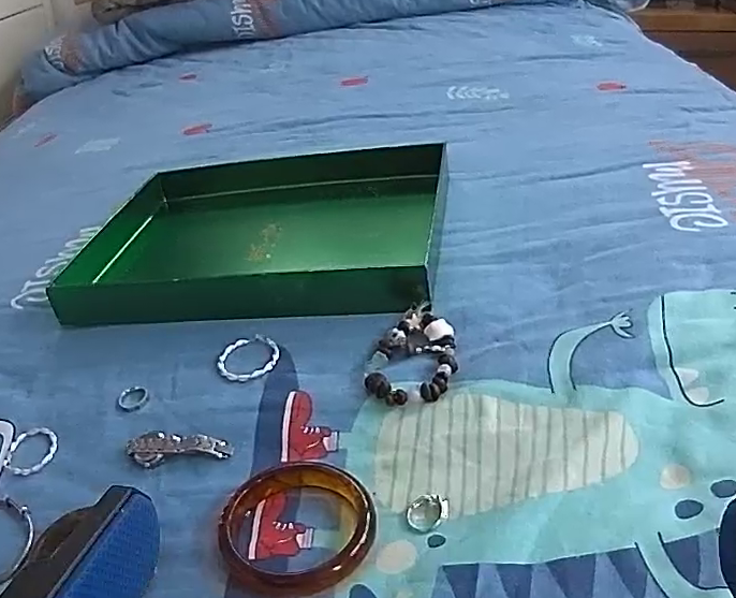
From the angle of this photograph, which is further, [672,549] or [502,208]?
[502,208]

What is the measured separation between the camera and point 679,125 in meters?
0.657

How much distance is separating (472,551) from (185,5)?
1.525 m

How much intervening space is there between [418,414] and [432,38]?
1029 mm

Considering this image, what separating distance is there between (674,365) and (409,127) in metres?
0.500

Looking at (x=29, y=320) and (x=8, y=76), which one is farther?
(x=8, y=76)

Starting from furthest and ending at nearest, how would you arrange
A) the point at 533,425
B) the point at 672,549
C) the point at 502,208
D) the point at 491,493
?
the point at 502,208 → the point at 533,425 → the point at 491,493 → the point at 672,549

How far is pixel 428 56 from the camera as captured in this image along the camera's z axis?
106.8cm

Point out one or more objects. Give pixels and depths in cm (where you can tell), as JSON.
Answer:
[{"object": "beaded bracelet", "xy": [414, 374]}, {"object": "watch", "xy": [178, 449], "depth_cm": 35.8}, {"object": "empty green tray", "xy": [253, 307], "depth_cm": 45.2}, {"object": "amber bangle", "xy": [298, 533]}]

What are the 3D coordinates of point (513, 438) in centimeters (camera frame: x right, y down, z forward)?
(7.4, 7.2, 33.0)

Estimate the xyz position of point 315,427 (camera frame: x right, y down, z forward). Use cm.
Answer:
(-2.9, 7.1, 36.2)

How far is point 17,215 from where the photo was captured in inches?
29.90

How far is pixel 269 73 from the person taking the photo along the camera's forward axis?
1.141 meters

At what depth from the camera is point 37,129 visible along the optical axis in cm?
117.9

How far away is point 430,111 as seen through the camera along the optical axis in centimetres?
80.2

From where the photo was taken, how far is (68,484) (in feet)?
1.178

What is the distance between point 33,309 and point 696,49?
165.5 cm

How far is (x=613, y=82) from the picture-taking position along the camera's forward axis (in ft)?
2.738
